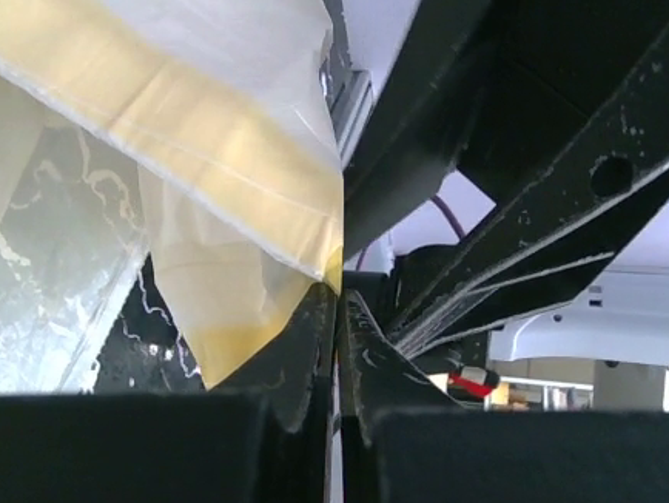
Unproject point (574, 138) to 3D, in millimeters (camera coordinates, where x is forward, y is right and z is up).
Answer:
(129, 52, 25)

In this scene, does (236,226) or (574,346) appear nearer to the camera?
(236,226)

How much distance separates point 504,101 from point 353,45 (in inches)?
20.36

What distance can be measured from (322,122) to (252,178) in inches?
1.22

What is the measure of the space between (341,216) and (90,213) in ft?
0.46

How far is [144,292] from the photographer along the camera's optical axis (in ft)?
0.91

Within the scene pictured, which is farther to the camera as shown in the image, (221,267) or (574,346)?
(574,346)

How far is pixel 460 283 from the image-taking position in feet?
0.46

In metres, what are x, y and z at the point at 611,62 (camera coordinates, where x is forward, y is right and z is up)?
(0.137, 0.065, 0.044)

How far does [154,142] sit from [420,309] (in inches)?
2.76

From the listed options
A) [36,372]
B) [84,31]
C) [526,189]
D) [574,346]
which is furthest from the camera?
[574,346]

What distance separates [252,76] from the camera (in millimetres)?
135

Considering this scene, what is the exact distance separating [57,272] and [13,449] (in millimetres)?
208

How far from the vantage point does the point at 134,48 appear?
0.392ft

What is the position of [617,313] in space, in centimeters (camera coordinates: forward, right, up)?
(39.1, 18.6, -4.1)

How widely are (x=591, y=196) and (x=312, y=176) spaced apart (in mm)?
61

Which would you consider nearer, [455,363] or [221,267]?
[221,267]

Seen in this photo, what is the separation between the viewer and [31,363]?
214mm

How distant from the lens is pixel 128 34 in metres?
0.12

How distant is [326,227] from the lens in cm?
13.5

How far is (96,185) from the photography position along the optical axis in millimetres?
240

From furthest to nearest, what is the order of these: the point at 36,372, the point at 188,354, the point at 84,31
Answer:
the point at 188,354, the point at 36,372, the point at 84,31

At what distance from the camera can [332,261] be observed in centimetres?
13.5
